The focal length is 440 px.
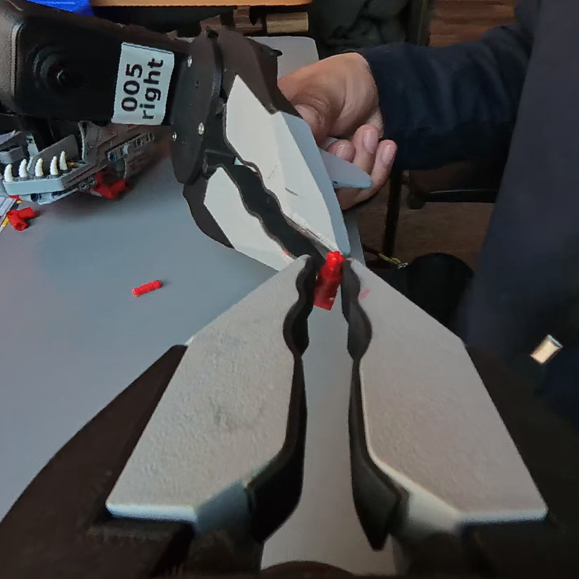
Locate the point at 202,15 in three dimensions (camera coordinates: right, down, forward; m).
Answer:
(-0.115, -0.379, 0.645)

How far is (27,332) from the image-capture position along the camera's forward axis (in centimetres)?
24.9

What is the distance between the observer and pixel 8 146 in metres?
0.30

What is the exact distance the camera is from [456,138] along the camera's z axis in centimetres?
34.3

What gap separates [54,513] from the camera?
0.217 feet

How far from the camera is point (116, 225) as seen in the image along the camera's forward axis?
318 mm

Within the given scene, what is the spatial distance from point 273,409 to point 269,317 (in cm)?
2.9

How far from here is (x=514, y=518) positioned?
0.06 m

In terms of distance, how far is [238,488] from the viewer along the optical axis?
0.220ft

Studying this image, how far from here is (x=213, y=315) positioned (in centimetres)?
25.0

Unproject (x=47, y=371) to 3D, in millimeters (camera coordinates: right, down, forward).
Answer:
(-116, 41, 229)

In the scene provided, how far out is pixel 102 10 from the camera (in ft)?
2.06

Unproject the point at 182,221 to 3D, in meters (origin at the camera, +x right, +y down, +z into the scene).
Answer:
(-0.071, -0.046, 0.318)
